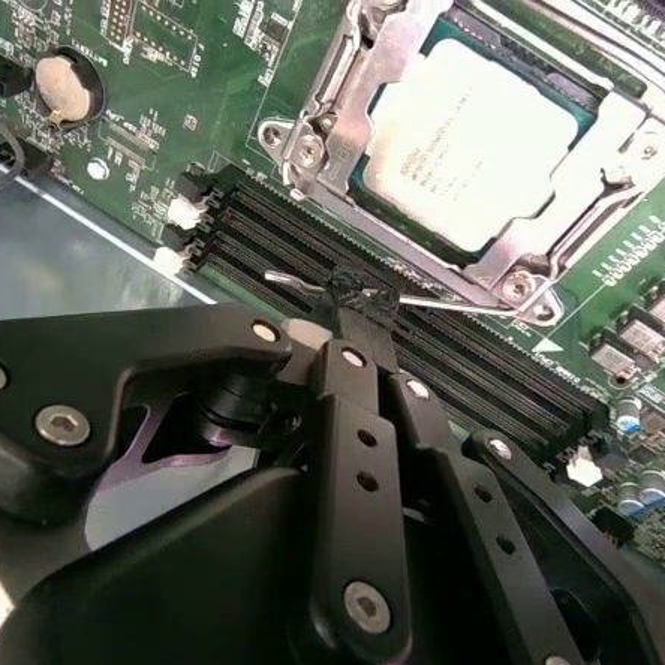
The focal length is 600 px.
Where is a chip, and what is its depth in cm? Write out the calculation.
Pixel: (451, 146)
Endpoints: (381, 97), (549, 198)
Size in pixels = √((549 − 381)² + (198 − 97)²) = 196 px
Actual size ≈ 4.9 cm
Depth = focal length × actual size ÷ size in pixels = 600 × 4.9 ÷ 196 = 15.0 cm
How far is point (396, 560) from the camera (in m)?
0.07
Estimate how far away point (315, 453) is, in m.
0.09
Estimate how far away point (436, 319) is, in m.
0.19
